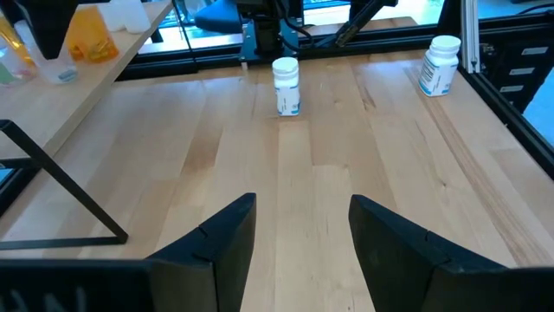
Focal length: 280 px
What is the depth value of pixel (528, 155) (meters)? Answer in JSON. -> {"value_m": 0.359}
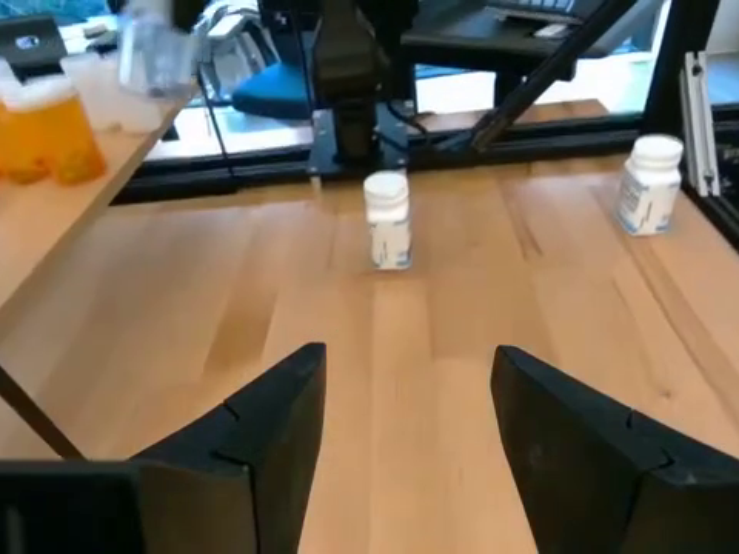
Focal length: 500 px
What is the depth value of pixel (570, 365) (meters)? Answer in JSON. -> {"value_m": 0.372}
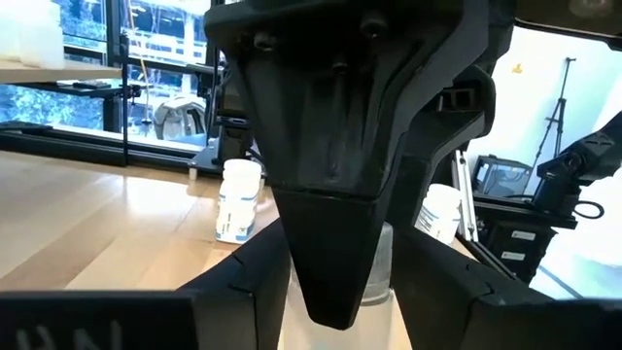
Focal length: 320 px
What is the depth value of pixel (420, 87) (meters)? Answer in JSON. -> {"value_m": 0.066}
